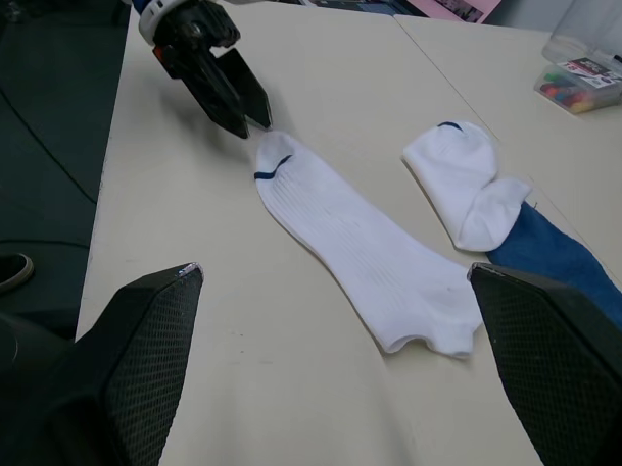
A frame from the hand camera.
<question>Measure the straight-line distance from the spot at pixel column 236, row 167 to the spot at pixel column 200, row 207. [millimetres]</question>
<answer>53 mm</answer>
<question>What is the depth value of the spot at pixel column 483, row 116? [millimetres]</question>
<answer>465 mm</answer>
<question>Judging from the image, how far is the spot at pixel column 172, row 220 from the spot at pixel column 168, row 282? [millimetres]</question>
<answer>202 mm</answer>
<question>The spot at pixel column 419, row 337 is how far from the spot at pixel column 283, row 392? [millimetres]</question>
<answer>88 mm</answer>
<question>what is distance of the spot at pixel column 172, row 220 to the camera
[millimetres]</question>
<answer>271 mm</answer>
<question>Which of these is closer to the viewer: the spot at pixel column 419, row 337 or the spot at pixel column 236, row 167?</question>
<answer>The spot at pixel column 419, row 337</answer>
